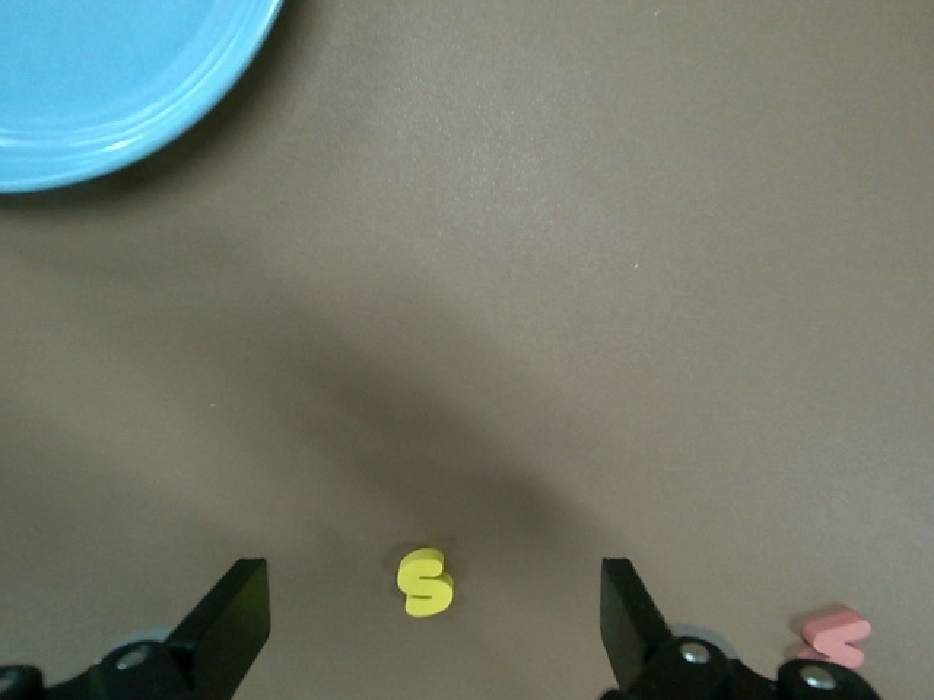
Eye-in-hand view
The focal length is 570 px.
**The blue plate at x=102, y=88 relative to the end effector axis, up/down, as seen from the wrist camera (centimeters)?**
14.7 centimeters up

**Would moving the gripper 7.6 centimeters in its pointing direction leave it still before the blue plate at x=102, y=88?**
No

**Is the blue plate at x=102, y=88 on the gripper's right or left side?**
Left

